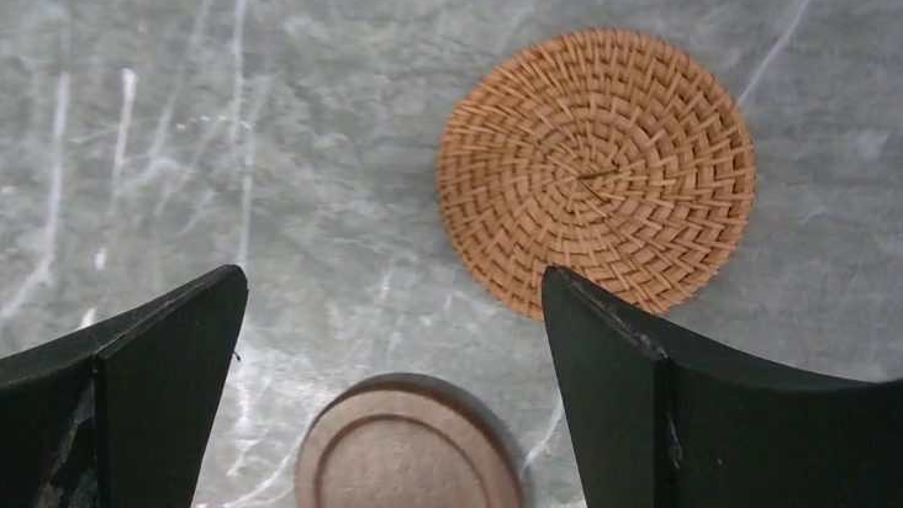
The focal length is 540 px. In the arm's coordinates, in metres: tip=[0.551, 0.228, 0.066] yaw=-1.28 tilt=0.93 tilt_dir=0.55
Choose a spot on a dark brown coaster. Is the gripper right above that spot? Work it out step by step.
Dark brown coaster: pixel (408, 450)
Spot straight below the gripper: (443, 262)
Gap right in the picture ≈ -0.014 m
Gap up in the picture ≈ -0.072 m
Picture right, in the arm's axes = (cos(yaw), sin(yaw)) = (cos(-1.28), sin(-1.28)) = (0.287, -0.958)
Picture up, in the arm's axes = (-sin(yaw), cos(yaw)) = (0.958, 0.287)
Move = gap right · picture right + gap up · picture up = -0.014 · (0.287, -0.958) + (-0.072) · (0.958, 0.287) = (-0.073, -0.007) m
Target = tip + move = (0.551, 0.228) + (-0.073, -0.007) = (0.478, 0.221) m
Distance to move = √((-0.073)² + (-0.007)²) = 0.073 m
Lined up (within 0.02 m)? 0.073 ≥ 0.02, so no
